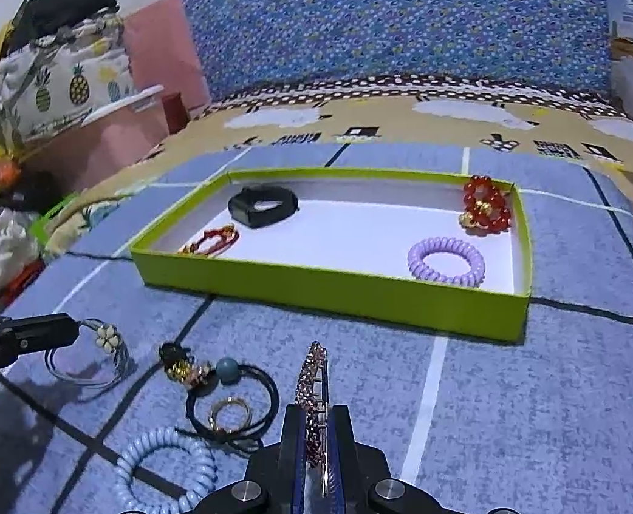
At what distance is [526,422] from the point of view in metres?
0.140

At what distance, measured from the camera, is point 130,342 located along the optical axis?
0.747 ft

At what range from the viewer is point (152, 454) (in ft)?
0.506

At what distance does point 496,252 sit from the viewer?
0.823 feet

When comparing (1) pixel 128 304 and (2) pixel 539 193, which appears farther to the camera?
(2) pixel 539 193

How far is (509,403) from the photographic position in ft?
0.494

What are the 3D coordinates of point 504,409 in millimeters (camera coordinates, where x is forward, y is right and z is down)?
(149, 89, 68)

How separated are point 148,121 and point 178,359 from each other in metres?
1.220

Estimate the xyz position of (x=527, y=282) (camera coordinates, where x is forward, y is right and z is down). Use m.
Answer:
(0.179, 0.114, 0.010)

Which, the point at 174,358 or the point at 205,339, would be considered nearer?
the point at 174,358

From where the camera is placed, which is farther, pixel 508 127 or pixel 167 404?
pixel 508 127

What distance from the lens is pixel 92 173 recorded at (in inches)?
42.18

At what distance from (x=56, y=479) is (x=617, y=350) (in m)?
0.326

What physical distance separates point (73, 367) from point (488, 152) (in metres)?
0.478

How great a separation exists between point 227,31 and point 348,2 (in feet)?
1.691

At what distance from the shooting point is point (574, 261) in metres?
0.228

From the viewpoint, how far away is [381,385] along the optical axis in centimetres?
17.4

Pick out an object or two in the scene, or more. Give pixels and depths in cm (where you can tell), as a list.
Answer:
- pale blue spiral hair tie (167,471)
- small gold ring (229,414)
- green box (315,286): 21.3 cm
- purple spiral hair tie (446,260)
- sparkly hair clip (313,394): 13.3 cm
- red bead bracelet (486,206)
